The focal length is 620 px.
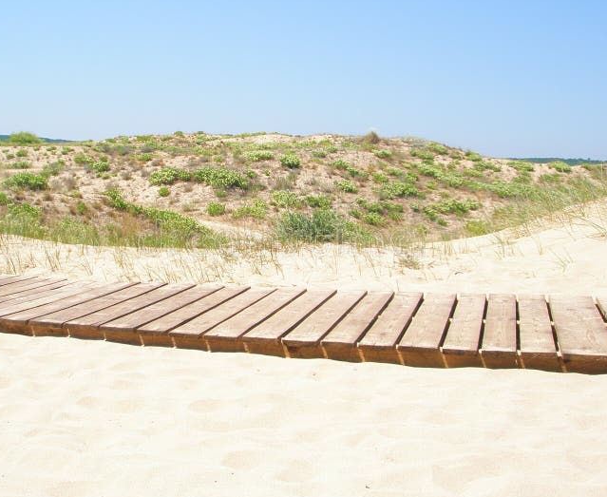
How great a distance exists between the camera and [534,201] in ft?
32.8

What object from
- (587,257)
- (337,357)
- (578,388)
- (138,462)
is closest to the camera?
(138,462)

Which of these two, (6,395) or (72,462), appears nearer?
(72,462)

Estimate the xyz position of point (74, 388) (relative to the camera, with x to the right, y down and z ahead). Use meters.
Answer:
(-1.26, 0.77, 3.42)

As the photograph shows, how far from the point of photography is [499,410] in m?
2.99

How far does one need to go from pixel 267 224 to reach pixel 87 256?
11.0 metres

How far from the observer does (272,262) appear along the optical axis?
7105 mm

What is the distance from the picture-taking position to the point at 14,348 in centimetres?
420

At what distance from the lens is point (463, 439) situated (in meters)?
2.67

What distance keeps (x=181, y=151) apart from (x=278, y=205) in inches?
335

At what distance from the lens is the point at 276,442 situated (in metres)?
2.71

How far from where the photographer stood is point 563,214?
845cm

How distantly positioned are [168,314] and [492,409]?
2538 millimetres

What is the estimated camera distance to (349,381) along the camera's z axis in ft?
11.5

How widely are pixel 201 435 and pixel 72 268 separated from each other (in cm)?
486

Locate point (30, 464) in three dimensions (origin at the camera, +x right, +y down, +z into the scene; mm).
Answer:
(-1097, 867, 2500)

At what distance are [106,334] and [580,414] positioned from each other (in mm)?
3010

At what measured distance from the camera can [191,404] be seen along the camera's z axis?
10.4 feet

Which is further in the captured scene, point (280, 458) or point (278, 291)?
point (278, 291)

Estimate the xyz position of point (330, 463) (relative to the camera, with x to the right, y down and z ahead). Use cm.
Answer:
(10, 85, 250)

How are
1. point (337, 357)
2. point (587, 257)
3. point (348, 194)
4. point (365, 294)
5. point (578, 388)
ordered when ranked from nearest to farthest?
point (578, 388), point (337, 357), point (365, 294), point (587, 257), point (348, 194)

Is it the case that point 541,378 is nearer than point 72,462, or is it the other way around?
point 72,462

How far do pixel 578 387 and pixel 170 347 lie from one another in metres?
2.49
